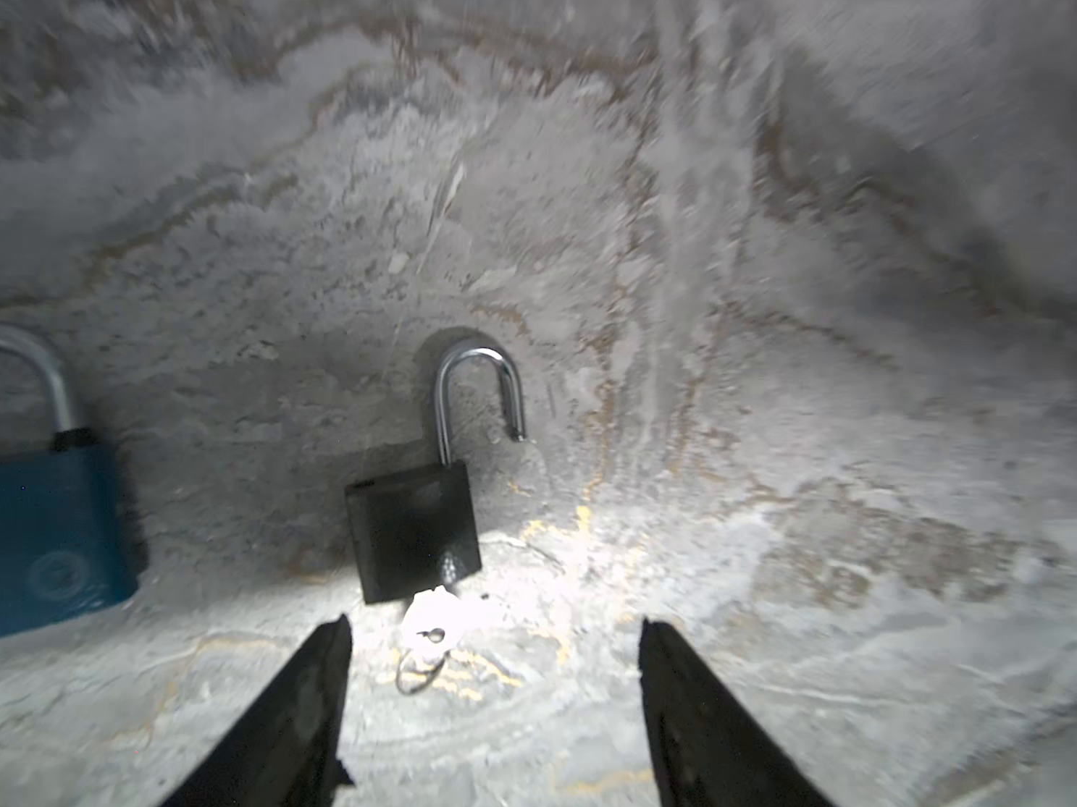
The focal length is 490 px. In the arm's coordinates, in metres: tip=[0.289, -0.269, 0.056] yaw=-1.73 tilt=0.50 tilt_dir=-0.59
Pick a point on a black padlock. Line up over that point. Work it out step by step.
Black padlock: at (413, 537)
Spot straight below the gripper: (463, 587)
Offset right in the picture ≈ -0.012 m
Offset up in the picture ≈ 0.014 m
Picture right, in the arm's axes = (cos(yaw), sin(yaw)) = (cos(-1.73), sin(-1.73)) = (-0.159, -0.987)
Picture up, in the arm's axes = (-sin(yaw), cos(yaw)) = (0.987, -0.159)
Move = offset right · picture right + offset up · picture up = -0.012 · (-0.159, -0.987) + 0.014 · (0.987, -0.159) = (0.016, 0.010) m
New position = tip + move = (0.289, -0.269) + (0.016, 0.010) = (0.305, -0.259) m
Distance to move = √(0.016² + 0.010²) = 0.019 m
Lined up before moving (within 0.02 m)? 0.019 < 0.02, so yes
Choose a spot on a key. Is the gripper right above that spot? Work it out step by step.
Key: at (431, 619)
Spot straight below the gripper: (463, 587)
Offset right in the picture ≈ -0.007 m
Offset up in the picture ≈ -0.012 m
Picture right, in the arm's axes = (cos(yaw), sin(yaw)) = (cos(-1.73), sin(-1.73)) = (-0.159, -0.987)
Picture up, in the arm's axes = (-sin(yaw), cos(yaw)) = (0.987, -0.159)
Move = offset right · picture right + offset up · picture up = -0.007 · (-0.159, -0.987) + (-0.012) · (0.987, -0.159) = (-0.011, 0.009) m
New position = tip + move = (0.289, -0.269) + (-0.011, 0.009) = (0.278, -0.260) m
Distance to move = √((-0.011)² + 0.009²) = 0.014 m
Lined up (within 0.02 m)? 0.014 < 0.02, so yes
